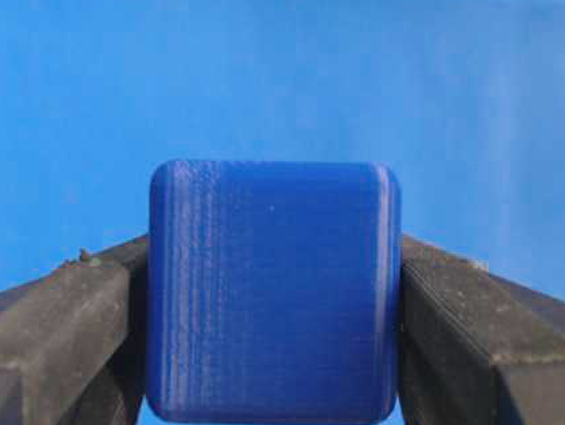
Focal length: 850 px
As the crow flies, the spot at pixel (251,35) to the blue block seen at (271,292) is 9.1 inches.
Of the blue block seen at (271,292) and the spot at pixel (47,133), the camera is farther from the spot at pixel (47,133).
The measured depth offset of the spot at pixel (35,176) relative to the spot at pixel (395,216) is 8.1 inches.
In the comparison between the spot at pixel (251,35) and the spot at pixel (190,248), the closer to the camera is the spot at pixel (190,248).
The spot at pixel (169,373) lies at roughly 5.0 inches from the camera.
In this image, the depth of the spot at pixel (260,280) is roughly 5.0 inches.
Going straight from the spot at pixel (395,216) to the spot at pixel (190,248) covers 1.2 inches.
